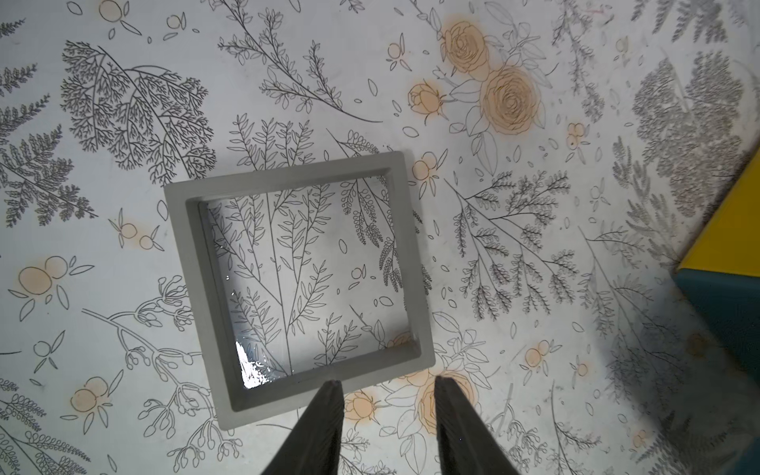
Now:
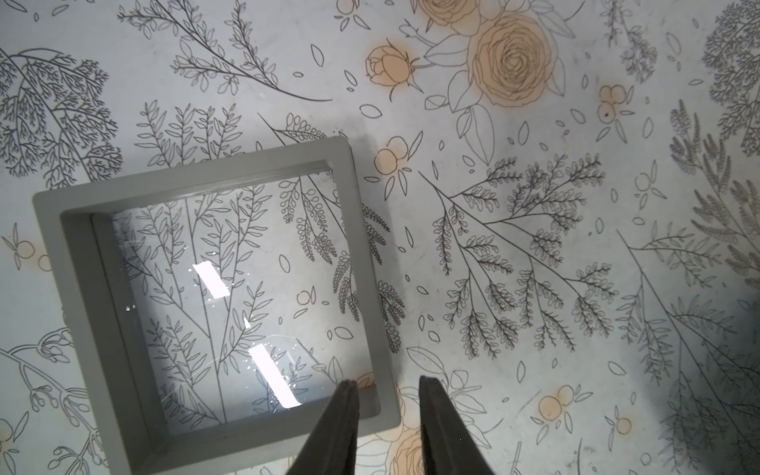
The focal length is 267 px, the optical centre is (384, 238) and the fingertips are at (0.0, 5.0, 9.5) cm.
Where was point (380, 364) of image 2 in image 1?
[419, 323]
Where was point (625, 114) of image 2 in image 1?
[584, 144]
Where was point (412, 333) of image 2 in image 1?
[437, 301]
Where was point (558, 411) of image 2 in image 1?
[538, 360]
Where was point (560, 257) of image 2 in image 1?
[541, 245]
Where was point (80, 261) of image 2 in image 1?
[193, 239]
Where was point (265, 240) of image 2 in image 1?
[328, 227]
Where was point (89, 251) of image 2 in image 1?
[196, 232]
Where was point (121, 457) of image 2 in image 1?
[225, 399]
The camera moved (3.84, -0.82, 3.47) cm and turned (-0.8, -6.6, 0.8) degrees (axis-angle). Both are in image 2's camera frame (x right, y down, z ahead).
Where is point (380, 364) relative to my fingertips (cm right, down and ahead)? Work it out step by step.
Match in image 1: (419, 323)
Lens distortion: small
With the camera's turn undone = (419, 323) rotated by (0.8, 6.6, -0.8) degrees = (452, 320)
Parallax in x = 452 − 380 = 72 px
Pixels from centre = 452 − 384 = 68 px
Depth = (focal length × move right − pixels from centre × move ahead) ÷ parallax = (267 × 3.84 − 68 × 3.47) ÷ 72 = (1025.28 − 235.96) ÷ 72 = 789.32 ÷ 72 = 11.0 cm
Right of the camera ≈ -0.1 cm
Down from the camera ≈ 4.9 cm
Offset = (right, down, depth) − fingertips = (-0.1, 4.9, 11.0) − (0.0, 5.0, 9.5) = (-0.1, -0.1, 1.5) cm
Would closing now pinch that exact spot? maybe
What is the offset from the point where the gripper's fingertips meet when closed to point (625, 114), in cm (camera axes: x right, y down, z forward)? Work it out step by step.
Match in image 1: (584, 144)
Lens distortion: small
With the camera's turn undone = (584, 144) rotated by (0.8, 6.6, -0.8) degrees = (637, 127)
Parallax in y = 127 − 114 = 13 px
Pixels from centre = 127 − 238 = -111 px
Depth = (focal length × move down − pixels from centre × move ahead) ÷ parallax = (267 × (-0.82) − (-111) × 3.47) ÷ 13 = (-218.94 − (-385.17)) ÷ 13 = 166.23 ÷ 13 = 12.8 cm
Right of the camera ≈ 11.6 cm
Down from the camera ≈ -5.6 cm
Offset = (right, down, depth) − fingertips = (11.6, -5.6, 12.8) − (0.0, 5.0, 9.5) = (11.6, -10.6, 3.3) cm
Would closing now pinch that exact spot? no
